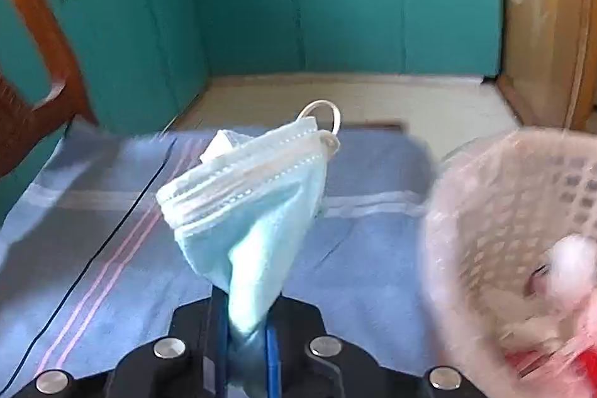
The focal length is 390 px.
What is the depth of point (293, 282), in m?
0.257
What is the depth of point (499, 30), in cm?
122.9
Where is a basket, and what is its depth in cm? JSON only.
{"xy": [521, 190], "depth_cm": 26.9}
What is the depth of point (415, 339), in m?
0.198
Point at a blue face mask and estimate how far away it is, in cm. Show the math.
Position in the image: (241, 213)
Edges: (163, 212), (297, 253)
Apparent size = √((297 − 163)² + (253 − 212)²) = 140 px
Physical size ≈ 3.4 cm
Distance = focal length × physical size / apparent size = 390 × 3.4 / 140 = 9.5 cm
